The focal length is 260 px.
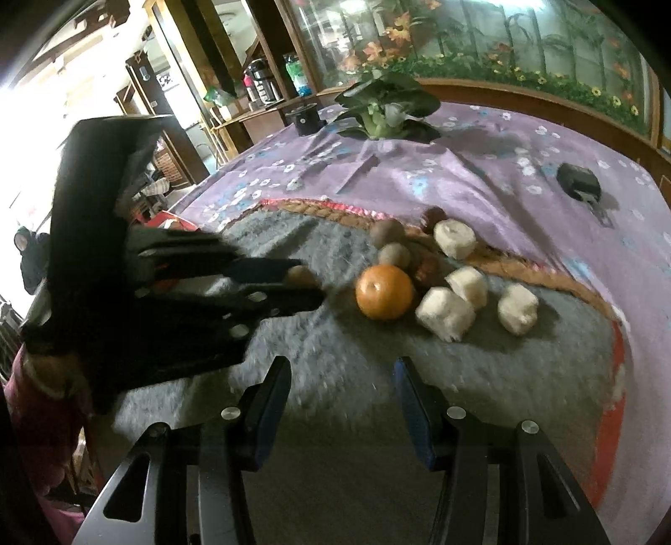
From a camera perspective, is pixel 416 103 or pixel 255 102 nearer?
pixel 416 103

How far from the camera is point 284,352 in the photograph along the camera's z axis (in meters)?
0.16

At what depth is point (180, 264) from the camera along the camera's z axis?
0.14 metres

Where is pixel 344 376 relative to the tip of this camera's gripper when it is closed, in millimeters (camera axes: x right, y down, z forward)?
(3, 8, 14)

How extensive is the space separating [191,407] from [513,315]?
8.52 inches

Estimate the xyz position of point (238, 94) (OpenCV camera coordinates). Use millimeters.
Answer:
(-795, -1630, 1475)

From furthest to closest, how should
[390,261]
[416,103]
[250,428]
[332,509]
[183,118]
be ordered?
[183,118] > [416,103] > [390,261] > [332,509] > [250,428]

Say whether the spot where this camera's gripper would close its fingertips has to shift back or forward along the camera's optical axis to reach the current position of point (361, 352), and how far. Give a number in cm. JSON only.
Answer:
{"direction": "forward", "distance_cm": 2.0}

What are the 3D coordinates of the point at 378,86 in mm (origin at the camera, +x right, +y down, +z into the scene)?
(54, -282, 255)

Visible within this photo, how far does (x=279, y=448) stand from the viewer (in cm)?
12.5

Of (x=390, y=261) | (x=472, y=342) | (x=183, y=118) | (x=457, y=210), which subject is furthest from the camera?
(x=183, y=118)

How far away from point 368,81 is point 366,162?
14.9cm

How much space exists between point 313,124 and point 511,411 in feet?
1.88

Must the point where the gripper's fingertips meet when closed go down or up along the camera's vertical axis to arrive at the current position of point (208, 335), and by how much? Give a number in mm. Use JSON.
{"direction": "up", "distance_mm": 21}

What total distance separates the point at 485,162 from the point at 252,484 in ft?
1.23

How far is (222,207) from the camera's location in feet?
1.15

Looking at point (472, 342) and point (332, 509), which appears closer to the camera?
point (332, 509)

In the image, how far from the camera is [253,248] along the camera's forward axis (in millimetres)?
242

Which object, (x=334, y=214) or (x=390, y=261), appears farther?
(x=334, y=214)

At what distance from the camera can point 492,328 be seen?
131 mm

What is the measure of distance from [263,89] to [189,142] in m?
2.33

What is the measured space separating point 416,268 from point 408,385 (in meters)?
0.09

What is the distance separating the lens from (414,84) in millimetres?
247

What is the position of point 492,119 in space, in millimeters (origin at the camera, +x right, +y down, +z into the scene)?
(285, -329, 327)

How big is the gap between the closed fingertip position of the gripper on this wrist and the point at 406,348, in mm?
41

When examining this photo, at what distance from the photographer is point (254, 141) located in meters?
1.54

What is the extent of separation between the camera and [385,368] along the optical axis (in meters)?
0.14
